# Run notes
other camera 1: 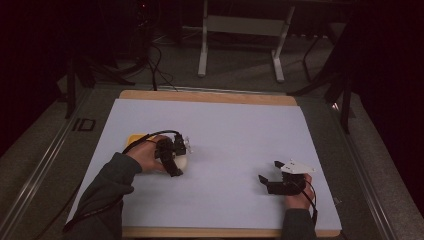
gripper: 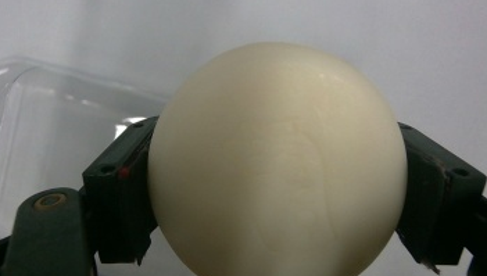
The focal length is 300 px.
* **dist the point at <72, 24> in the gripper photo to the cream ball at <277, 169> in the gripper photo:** 128 mm.
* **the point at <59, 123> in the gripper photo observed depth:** 144 mm.
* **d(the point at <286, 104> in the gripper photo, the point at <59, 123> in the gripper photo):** 125 mm.
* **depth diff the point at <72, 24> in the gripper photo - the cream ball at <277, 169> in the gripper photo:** 71 mm.
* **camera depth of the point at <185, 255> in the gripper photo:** 77 mm.
